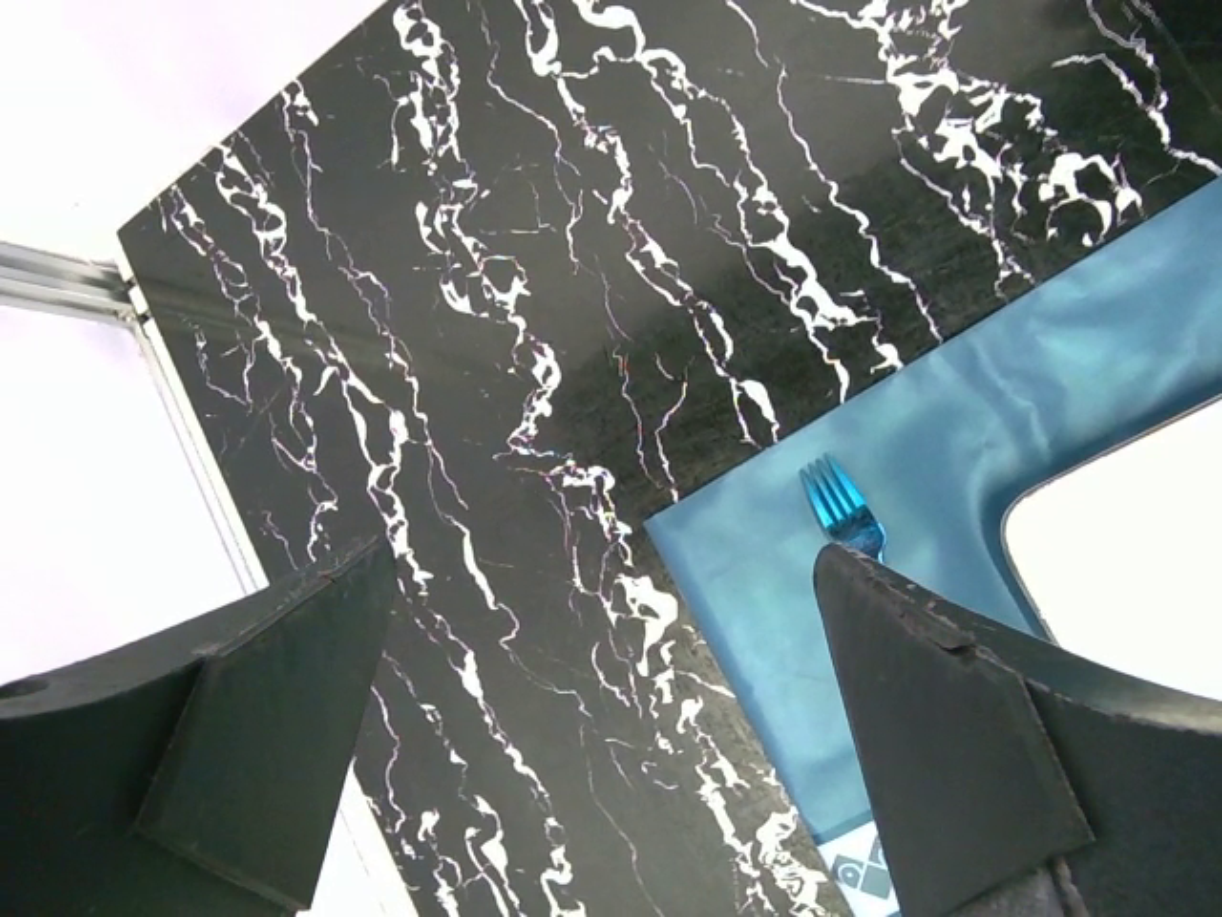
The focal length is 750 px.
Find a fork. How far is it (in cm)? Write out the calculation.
Position in the image: (837, 505)
Endpoints: (821, 527), (864, 499)
Span in pixels = sqrt((864 - 821)**2 + (527 - 499)**2) = 51 px
Real span ~ 2.6 cm
Depth = focal length * real span / span in pixels = 750 * 2.6 / 51 = 38.2 cm
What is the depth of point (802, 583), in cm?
39.7
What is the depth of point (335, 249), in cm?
48.4
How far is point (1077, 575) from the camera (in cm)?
33.5
